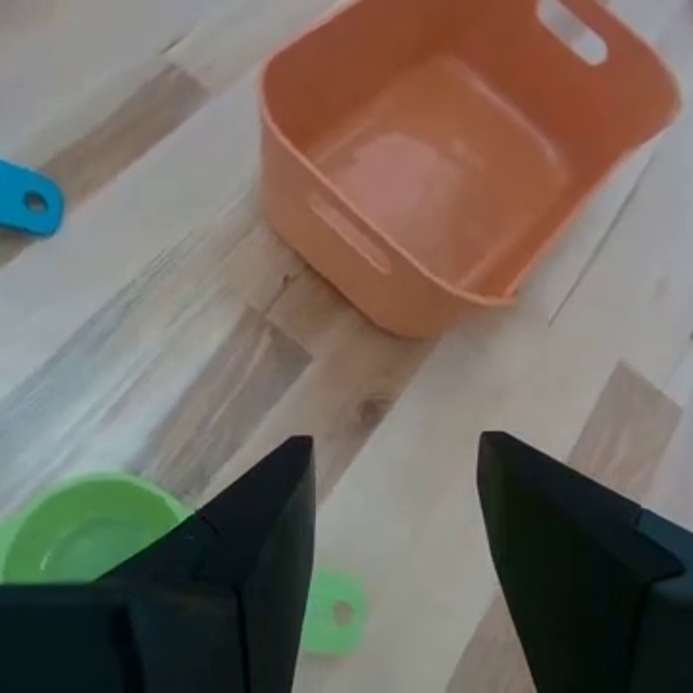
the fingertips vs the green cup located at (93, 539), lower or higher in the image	higher
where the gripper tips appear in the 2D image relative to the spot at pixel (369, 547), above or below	above
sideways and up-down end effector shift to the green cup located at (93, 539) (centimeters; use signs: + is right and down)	(-10.4, +9.2)
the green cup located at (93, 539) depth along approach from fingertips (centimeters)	10.2
